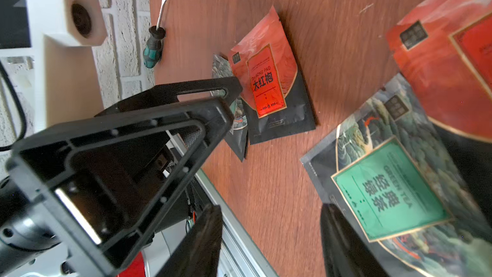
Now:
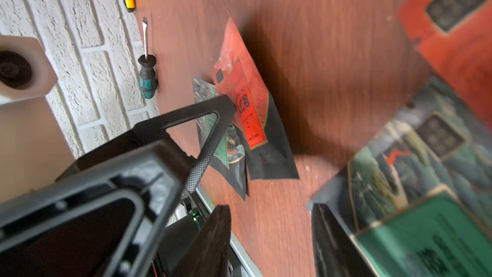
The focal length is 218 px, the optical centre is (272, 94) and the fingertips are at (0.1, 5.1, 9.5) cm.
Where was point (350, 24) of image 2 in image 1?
[356, 35]
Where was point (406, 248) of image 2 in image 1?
[367, 176]
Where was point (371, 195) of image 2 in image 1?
[350, 146]
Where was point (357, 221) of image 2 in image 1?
[338, 165]
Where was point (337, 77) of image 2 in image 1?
[341, 68]
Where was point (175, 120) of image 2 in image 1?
[189, 89]
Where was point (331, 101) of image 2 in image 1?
[333, 83]
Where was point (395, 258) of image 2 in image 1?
[359, 184]
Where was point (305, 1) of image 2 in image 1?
[328, 14]
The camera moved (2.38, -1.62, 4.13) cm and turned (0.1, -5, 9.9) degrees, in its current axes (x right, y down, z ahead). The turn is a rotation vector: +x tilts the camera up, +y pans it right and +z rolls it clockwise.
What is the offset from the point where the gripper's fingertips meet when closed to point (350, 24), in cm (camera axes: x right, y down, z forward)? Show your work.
Same point in image 1: (356, 35)
Lens distortion: small
Without the rotation = (356, 35) rotated by (-0.1, 5, -9.9) degrees = (367, 18)
Shift in x = 367 - 350 = 17 px
Pixels from centre = 367 - 272 = 95 px
Depth = (focal length * move right - pixels from centre * move ahead) / shift = (218 * 2.38 - 95 * 4.13) / 17 = (518.84 - 392.35) / 17 = 126.49 / 17 = 7.4 cm
Right of the camera = (x - centre x) * depth / focal length = (350 - 272) * 7.4 / 218 = 2.6 cm
Down from the camera = (y - centre y) * depth / focal length = (24 - 94) * 7.4 / 218 = -2.4 cm
Offset = (right, down, depth) - fingertips = (2.6, -2.4, 7.4) - (0.1, 5.1, 9.5) = (2.5, -7.5, -2.1) cm
Between the fingers? no
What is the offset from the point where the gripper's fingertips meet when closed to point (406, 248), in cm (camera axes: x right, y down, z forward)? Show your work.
Same point in image 1: (367, 176)
Lens distortion: small
Without the rotation = (367, 176) rotated by (-0.1, 5, -9.9) degrees = (404, 160)
Shift in y = 160 - 248 = -88 px
Pixels from centre = 160 - 94 = 66 px
Depth = (focal length * move down - pixels from centre * move ahead) / shift = (218 * (-1.62) - 66 * 4.13) / (-88) = (-353.16 - 272.58) / (-88) = -625.74 / (-88) = 7.1 cm
Right of the camera ≈ 4.4 cm
Down from the camera ≈ 4.7 cm
Offset = (right, down, depth) - fingertips = (4.4, 4.7, 7.1) - (0.1, 5.1, 9.5) = (4.3, -0.4, -2.4) cm
Between the fingers? maybe
